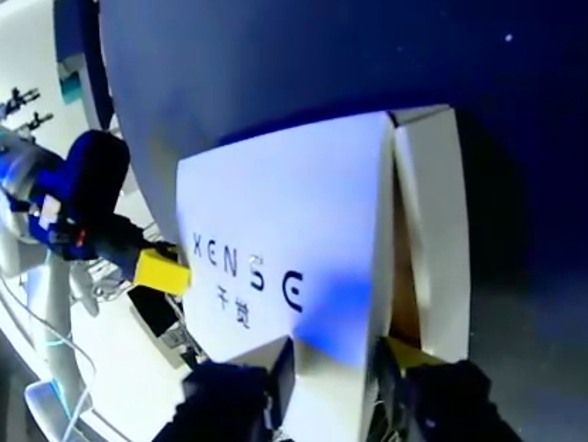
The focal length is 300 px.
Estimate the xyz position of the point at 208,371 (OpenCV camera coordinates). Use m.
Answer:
(-0.025, 0.042, 0.075)

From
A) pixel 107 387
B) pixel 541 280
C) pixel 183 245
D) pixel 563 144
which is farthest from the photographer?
pixel 107 387

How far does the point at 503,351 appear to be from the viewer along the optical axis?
4.65 inches

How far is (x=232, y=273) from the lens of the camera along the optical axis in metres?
0.166

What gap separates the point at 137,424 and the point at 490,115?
14.293 ft

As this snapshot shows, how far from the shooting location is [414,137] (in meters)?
0.082

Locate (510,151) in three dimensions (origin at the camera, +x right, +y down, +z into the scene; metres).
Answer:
(0.076, -0.026, 0.083)

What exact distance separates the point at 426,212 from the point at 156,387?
3974mm

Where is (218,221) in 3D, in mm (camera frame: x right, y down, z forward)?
(-46, 0, 177)

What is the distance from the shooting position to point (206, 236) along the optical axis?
194 millimetres

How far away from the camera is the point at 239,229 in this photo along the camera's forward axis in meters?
0.155

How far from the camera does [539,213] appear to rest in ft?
0.272

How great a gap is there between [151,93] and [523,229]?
0.407 m

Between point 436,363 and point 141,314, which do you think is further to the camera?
point 141,314

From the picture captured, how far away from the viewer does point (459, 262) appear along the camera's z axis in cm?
10.1

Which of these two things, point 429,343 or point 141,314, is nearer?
point 429,343

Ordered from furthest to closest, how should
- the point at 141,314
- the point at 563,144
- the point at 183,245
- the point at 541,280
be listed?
the point at 141,314
the point at 183,245
the point at 541,280
the point at 563,144

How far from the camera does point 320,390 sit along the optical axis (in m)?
0.116

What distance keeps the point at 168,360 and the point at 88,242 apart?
11.683 feet

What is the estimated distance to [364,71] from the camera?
0.378ft

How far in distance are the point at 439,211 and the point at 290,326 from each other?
7.9 cm

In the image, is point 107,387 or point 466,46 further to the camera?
point 107,387

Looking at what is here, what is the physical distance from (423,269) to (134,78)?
0.473 m
